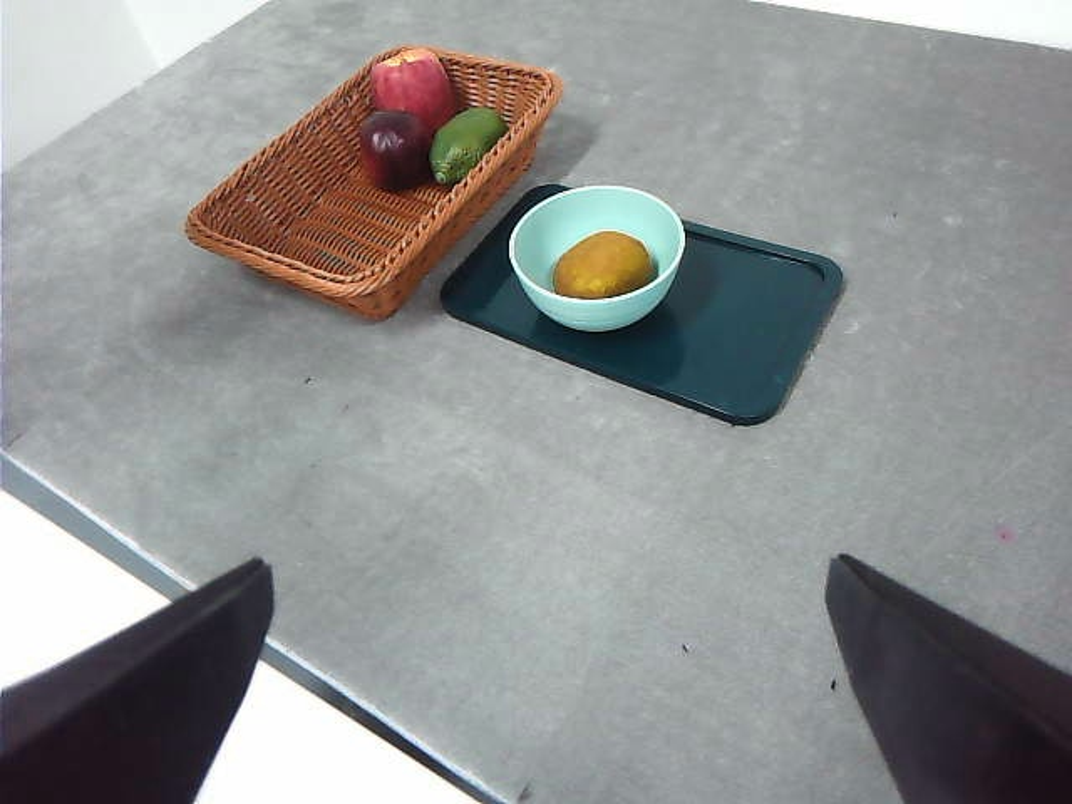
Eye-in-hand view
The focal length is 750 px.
would the fruit be more than 2 inches across
Answer yes or no. -> yes
Could you tell me how far apart the fruit at [603, 265] and the basket at [320, 218] really are in inches? -> Taking depth into account, the fruit and the basket are 10.8 inches apart.
